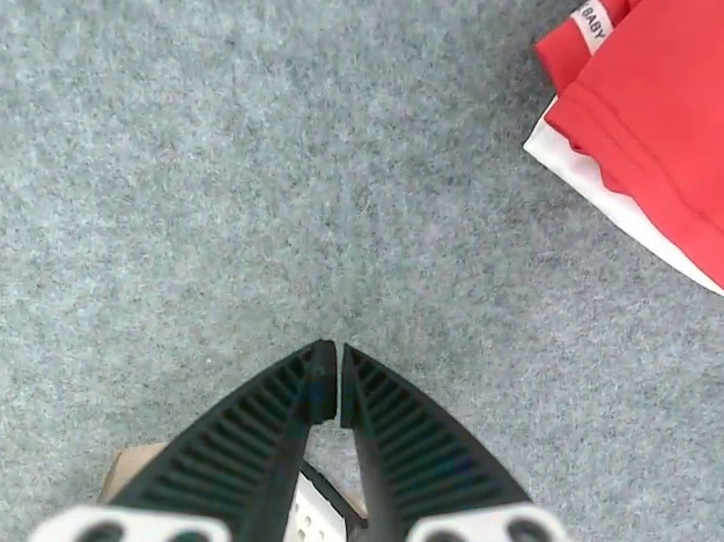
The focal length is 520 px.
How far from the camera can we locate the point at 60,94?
0.21 meters

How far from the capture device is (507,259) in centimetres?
23.9

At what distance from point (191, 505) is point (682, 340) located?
25.1 cm

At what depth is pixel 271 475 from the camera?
8.9 centimetres

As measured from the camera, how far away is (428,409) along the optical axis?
10.8 cm

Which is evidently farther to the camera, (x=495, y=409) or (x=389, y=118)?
(x=495, y=409)

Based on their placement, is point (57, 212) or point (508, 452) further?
point (508, 452)

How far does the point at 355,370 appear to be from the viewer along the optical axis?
125 millimetres

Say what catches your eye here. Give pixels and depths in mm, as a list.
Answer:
- red shirt (657, 121): 190 mm

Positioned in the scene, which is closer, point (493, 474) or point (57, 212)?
point (493, 474)

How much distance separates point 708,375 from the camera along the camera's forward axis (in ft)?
0.85

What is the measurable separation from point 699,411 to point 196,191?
269mm

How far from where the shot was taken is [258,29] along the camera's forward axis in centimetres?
20.9

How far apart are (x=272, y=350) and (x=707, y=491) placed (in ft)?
0.81

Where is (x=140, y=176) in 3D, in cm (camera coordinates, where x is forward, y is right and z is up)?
(22.4, -9.4, 4.0)

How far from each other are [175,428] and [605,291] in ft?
0.71

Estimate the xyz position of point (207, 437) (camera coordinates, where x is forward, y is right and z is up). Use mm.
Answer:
(95, -28, -30)

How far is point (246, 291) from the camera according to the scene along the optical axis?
0.24 metres
